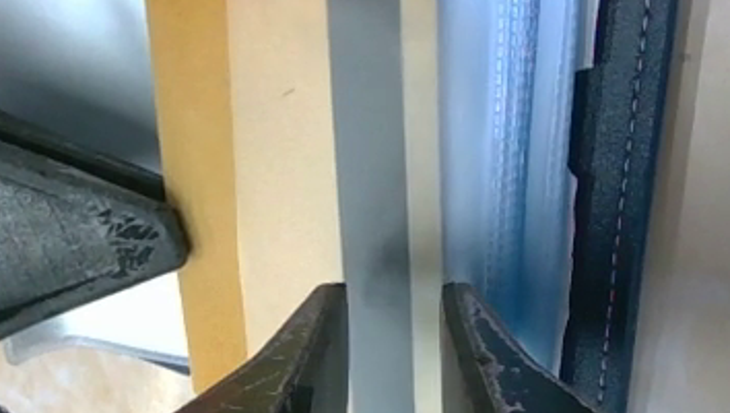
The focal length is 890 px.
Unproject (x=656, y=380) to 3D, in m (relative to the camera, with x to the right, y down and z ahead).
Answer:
(0.046, 0.028, 0.139)

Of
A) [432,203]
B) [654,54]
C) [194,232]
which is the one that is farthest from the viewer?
[194,232]

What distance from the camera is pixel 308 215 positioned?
15.9 centimetres

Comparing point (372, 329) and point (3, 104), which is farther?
point (3, 104)

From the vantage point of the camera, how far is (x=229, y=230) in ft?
0.546

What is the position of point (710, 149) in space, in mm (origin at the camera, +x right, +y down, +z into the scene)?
(50, -8, 125)

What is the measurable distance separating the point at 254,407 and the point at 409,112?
2.55 inches

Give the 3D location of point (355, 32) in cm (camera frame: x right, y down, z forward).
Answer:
(-0.1, -2.8, 14.3)

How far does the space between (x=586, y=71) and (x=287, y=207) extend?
59mm

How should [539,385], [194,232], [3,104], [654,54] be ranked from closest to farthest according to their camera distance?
1. [539,385]
2. [654,54]
3. [194,232]
4. [3,104]

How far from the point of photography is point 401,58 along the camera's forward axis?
0.461ft

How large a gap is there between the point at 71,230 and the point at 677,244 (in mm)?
105

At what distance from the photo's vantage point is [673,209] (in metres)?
0.131

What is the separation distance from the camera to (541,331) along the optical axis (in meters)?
0.141

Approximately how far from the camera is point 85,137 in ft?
0.610

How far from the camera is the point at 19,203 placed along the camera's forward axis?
162 mm

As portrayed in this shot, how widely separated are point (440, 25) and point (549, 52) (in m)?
0.018

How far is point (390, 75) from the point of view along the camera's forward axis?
14.3 cm

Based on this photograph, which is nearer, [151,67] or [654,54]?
[654,54]

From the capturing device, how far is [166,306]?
0.657ft

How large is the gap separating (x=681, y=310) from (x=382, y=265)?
0.050m

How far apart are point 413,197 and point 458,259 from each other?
0.013 m

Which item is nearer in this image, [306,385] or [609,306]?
[306,385]
